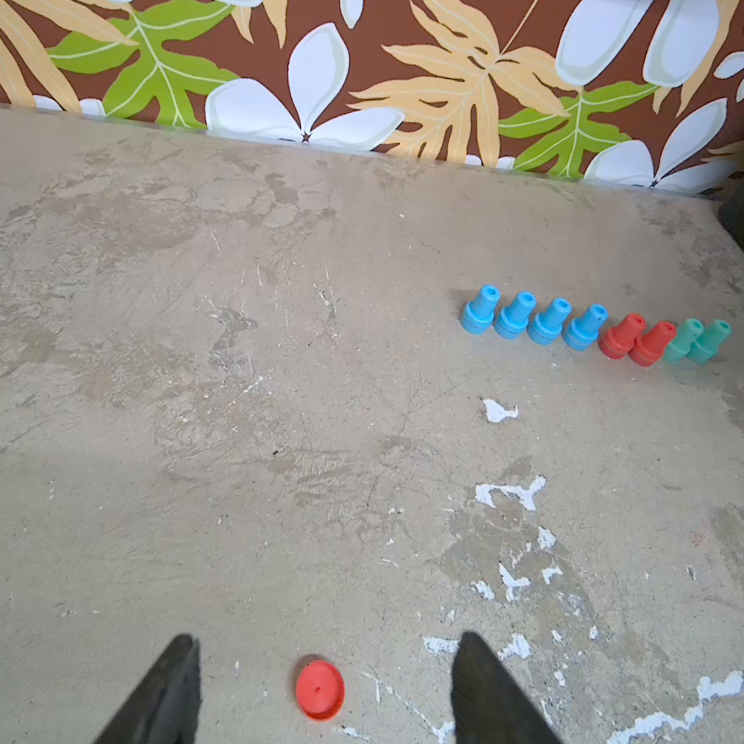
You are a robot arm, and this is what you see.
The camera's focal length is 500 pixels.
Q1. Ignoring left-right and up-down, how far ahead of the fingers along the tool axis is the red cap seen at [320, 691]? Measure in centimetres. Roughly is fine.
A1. 11 cm or so.

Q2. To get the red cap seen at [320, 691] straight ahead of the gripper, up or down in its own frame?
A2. You'd move down.

